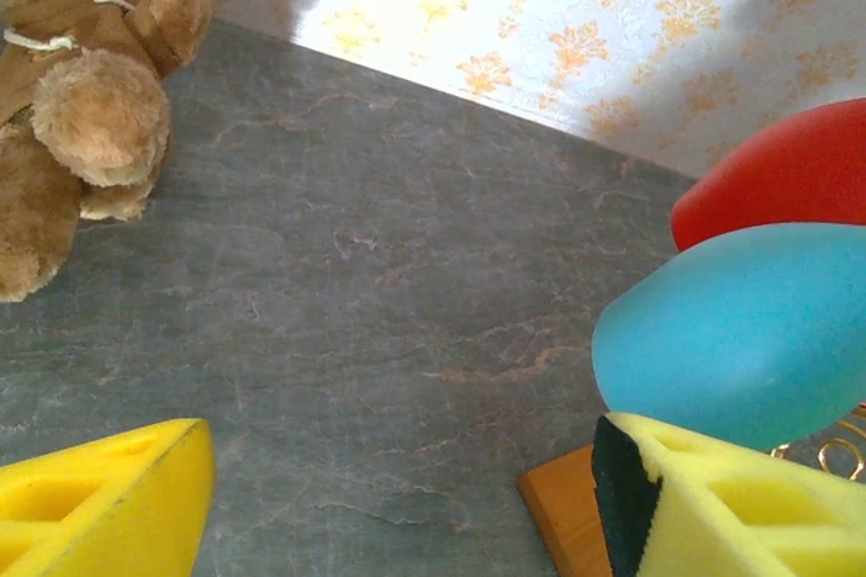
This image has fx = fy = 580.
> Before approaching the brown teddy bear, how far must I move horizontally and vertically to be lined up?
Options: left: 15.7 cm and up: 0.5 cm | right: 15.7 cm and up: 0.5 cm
left: 15.7 cm and up: 0.5 cm
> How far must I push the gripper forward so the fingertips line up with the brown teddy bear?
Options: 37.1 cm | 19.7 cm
19.7 cm
